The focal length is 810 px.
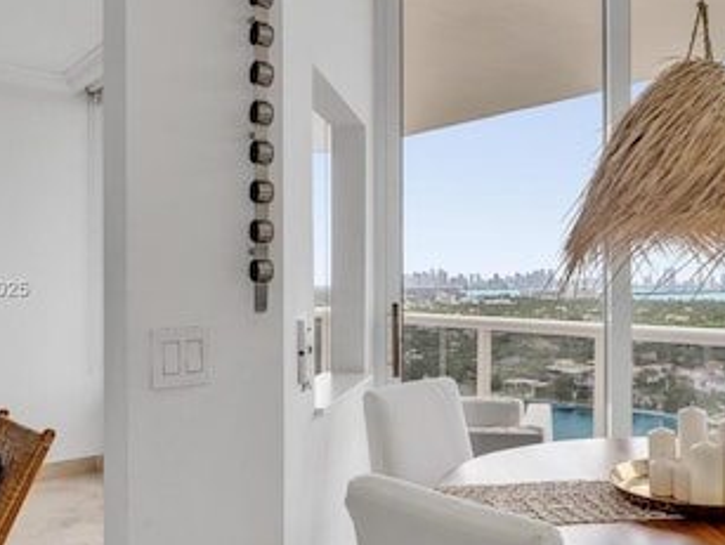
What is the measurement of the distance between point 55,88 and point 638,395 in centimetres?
406

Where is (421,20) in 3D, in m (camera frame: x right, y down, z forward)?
(0.24, -0.99, 3.20)

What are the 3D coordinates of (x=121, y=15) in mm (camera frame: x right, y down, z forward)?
(-435, -475, 1590)

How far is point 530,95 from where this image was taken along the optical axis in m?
3.13

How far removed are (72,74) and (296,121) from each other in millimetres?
3752

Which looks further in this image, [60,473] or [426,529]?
[60,473]

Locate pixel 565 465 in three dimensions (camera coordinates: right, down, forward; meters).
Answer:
(0.52, 0.50, 2.01)

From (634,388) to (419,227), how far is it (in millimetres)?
1042

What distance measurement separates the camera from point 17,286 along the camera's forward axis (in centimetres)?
517

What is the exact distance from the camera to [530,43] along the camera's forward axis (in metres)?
3.16

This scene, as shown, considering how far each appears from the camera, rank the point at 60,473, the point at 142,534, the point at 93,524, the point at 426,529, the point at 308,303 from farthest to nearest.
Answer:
the point at 60,473
the point at 93,524
the point at 308,303
the point at 142,534
the point at 426,529

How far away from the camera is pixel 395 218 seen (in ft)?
10.3

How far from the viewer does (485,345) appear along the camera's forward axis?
316 cm

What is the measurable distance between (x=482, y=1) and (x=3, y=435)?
248 centimetres

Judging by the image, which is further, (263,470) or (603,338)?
(603,338)

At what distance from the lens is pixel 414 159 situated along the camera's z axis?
318cm

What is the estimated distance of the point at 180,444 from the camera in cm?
164

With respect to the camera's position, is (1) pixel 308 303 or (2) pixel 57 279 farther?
(2) pixel 57 279

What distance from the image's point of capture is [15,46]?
4.74 metres

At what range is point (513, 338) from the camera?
10.3 feet

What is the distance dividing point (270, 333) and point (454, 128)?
168 centimetres

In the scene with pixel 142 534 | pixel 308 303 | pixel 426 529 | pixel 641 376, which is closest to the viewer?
pixel 426 529

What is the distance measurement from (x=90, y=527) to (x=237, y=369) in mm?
2962
